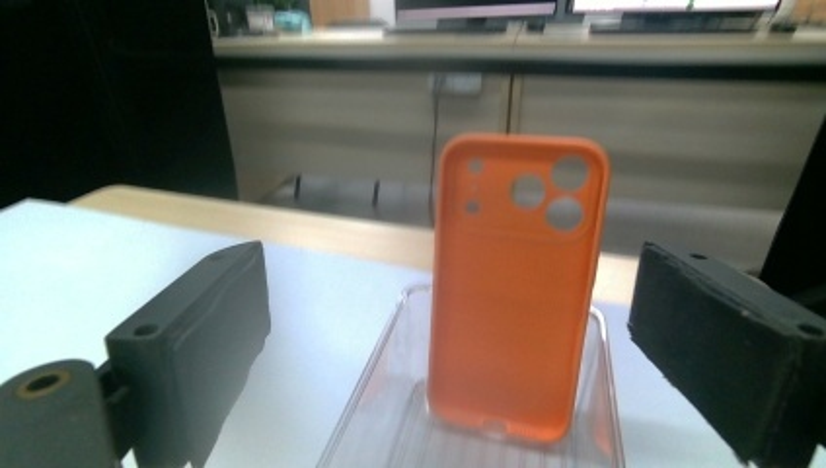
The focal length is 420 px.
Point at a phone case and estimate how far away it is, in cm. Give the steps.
Pixel: (523, 184)
Endpoints: (434, 278), (589, 292)
Span in the image = sqrt((589 - 434)**2 + (292 - 278)**2) = 156 px
True span ~ 7.6 cm
Depth = focal length * true span / span in the image = 420 * 7.6 / 156 = 20.5 cm
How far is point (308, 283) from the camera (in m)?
0.353
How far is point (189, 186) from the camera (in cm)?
139.8
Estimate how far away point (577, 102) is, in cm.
127.2
